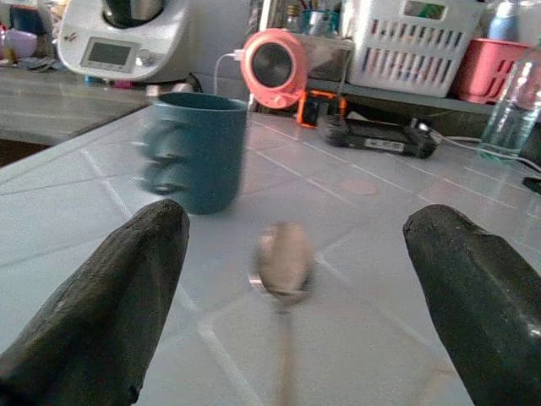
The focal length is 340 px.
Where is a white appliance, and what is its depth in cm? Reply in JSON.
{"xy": [127, 38], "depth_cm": 79.9}
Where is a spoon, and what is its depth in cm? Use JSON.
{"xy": [283, 262], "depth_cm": 22.2}
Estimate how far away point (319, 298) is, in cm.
21.4
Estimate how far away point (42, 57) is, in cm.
95.3
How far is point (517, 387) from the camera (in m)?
0.060
